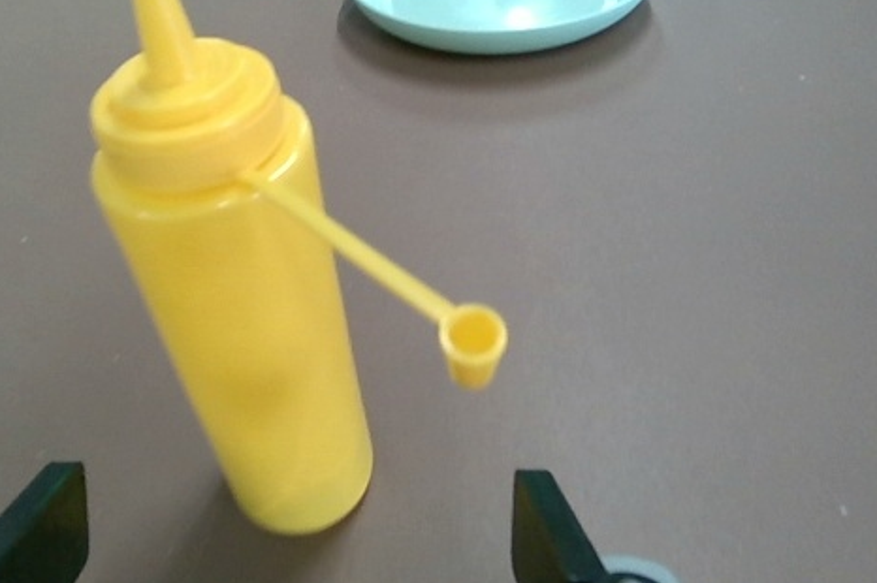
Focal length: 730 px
Give the two-axis move, ignoring depth, that centers the gripper on the glossy yellow squeeze bottle. [inches] Use signs: + is right and up. Answer: (-0.5, 1.9)
